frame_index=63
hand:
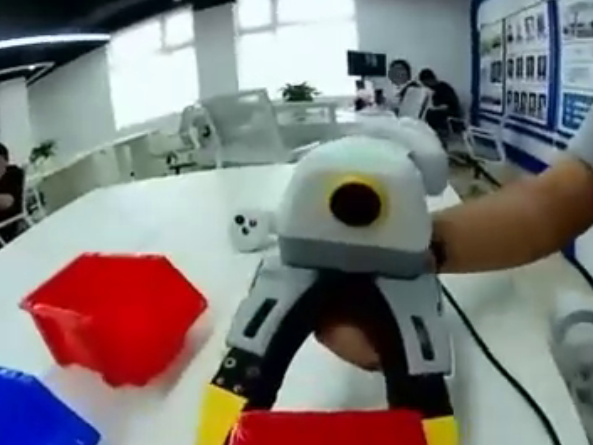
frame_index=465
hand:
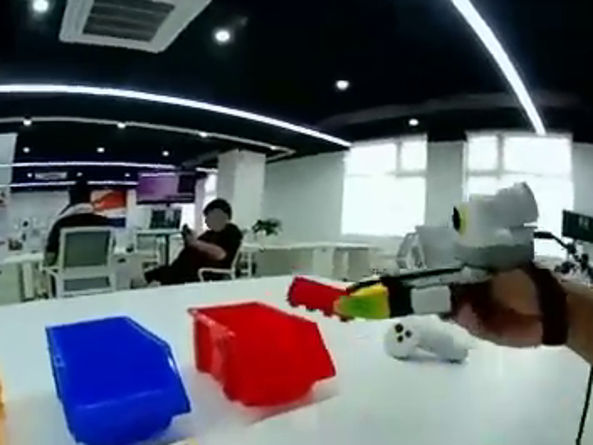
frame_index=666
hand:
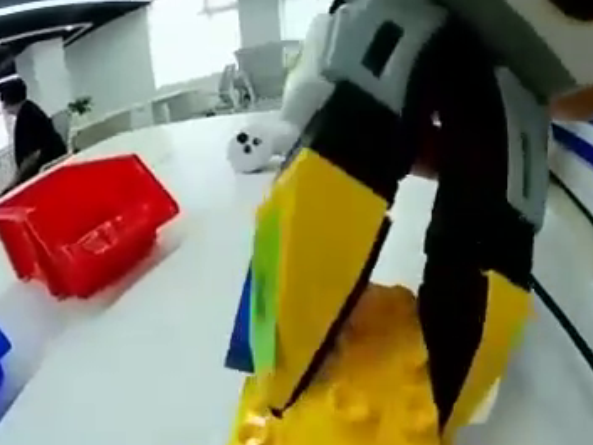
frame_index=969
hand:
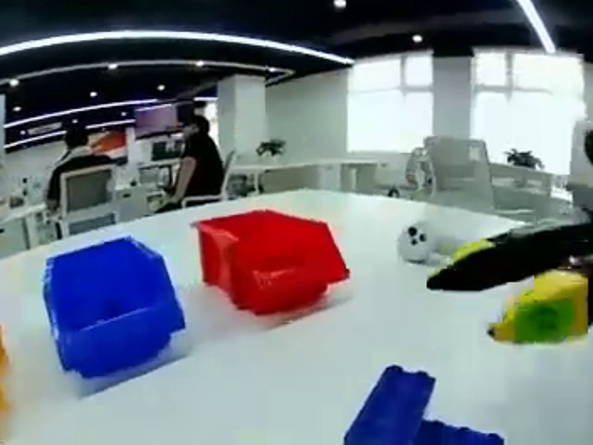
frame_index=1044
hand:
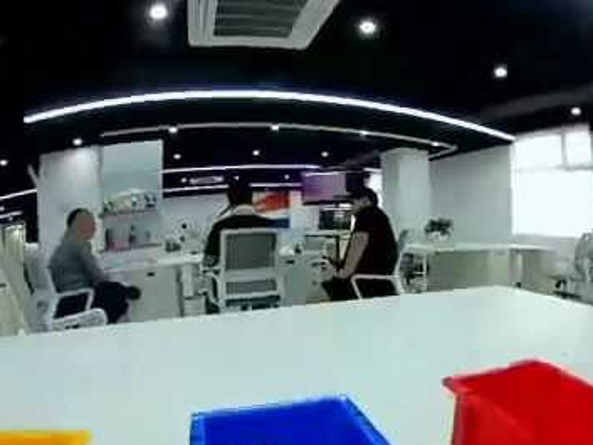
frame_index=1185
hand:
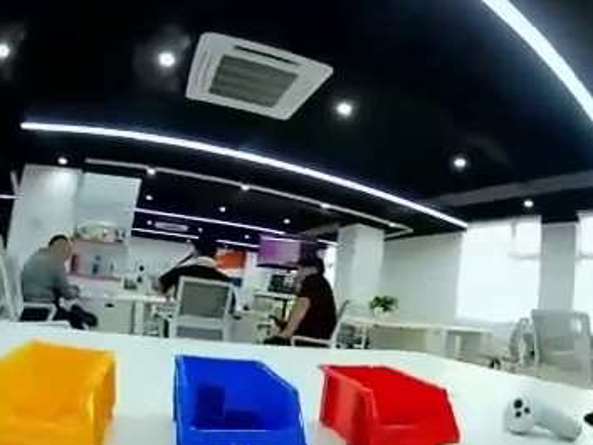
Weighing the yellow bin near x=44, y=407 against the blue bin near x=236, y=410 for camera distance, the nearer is the yellow bin.
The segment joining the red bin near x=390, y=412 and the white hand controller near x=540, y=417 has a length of 0.234 meters.
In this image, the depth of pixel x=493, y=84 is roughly 2.446 meters.
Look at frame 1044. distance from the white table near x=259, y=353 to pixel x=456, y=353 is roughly 0.317 meters
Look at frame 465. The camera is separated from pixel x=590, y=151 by 3.394 meters.
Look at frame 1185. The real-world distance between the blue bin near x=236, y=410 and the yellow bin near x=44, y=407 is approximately 0.231 meters.
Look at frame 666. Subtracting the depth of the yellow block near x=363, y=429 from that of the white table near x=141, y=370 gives 0.104 meters.
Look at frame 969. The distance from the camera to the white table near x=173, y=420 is 0.197 meters.
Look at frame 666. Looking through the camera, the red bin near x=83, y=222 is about 0.314 meters away.
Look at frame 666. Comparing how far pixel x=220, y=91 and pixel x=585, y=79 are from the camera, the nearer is pixel x=585, y=79.
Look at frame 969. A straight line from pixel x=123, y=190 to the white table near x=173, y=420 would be 3.072 meters long.
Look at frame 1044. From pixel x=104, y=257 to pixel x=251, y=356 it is 3.425 meters.
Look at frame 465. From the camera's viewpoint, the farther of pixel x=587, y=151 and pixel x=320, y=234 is pixel x=320, y=234.
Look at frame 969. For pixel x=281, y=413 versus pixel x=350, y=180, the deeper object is pixel x=350, y=180.
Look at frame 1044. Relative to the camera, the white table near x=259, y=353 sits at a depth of 0.542 meters.
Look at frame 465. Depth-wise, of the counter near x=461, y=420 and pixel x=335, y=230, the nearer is the counter near x=461, y=420.
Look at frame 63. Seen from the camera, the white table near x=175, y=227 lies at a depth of 0.631 meters.
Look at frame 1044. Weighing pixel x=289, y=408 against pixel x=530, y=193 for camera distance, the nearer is pixel x=289, y=408.
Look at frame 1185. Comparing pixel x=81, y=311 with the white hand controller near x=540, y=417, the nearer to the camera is the white hand controller near x=540, y=417.
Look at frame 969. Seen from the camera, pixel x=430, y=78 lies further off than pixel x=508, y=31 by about 1.087 meters.
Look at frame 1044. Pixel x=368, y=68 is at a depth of 3.462 meters.
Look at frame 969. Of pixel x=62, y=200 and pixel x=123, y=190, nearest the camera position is pixel x=62, y=200.
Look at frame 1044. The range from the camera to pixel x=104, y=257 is 3.342 meters.
